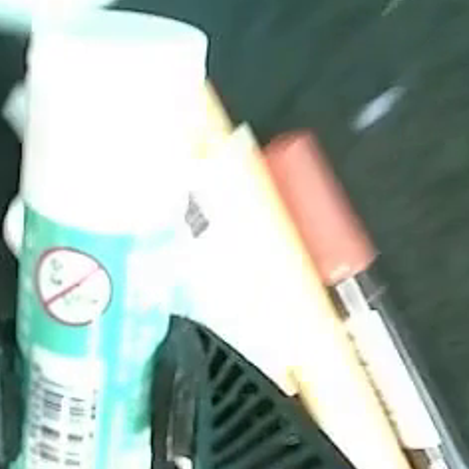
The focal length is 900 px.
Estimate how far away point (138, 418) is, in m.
0.13
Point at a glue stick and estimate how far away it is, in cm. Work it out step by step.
Location: (104, 187)
Edges: (18, 312), (167, 320)
Apparent span = sqrt((167 - 18)^2 + (320 - 312)^2) = 149 px
Physical span ≈ 2.1 cm
Depth = focal length * physical span / apparent span = 900 * 2.1 / 149 = 12.7 cm
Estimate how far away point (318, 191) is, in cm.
16.3
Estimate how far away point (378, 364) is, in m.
0.17
